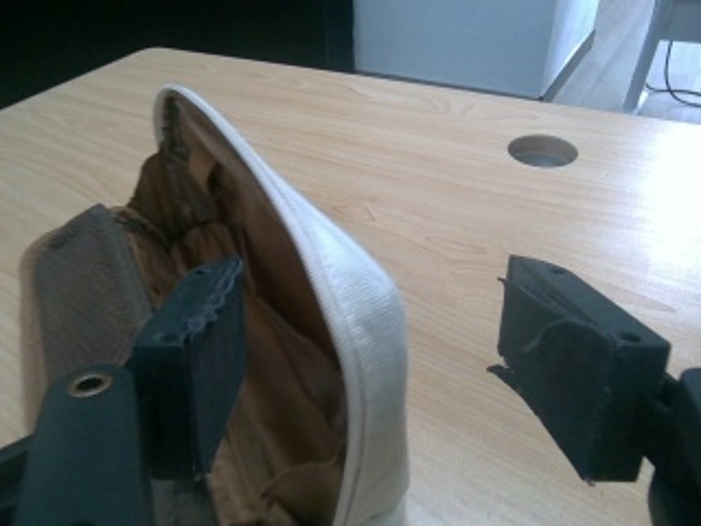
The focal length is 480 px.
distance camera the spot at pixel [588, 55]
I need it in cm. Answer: 209 centimetres
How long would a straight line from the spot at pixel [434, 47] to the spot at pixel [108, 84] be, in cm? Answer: 148 centimetres
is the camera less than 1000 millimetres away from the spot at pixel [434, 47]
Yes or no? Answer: no
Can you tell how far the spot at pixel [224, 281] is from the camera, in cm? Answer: 9 centimetres
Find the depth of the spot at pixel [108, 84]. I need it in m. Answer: 0.55 metres
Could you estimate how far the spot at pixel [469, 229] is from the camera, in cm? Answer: 30 centimetres
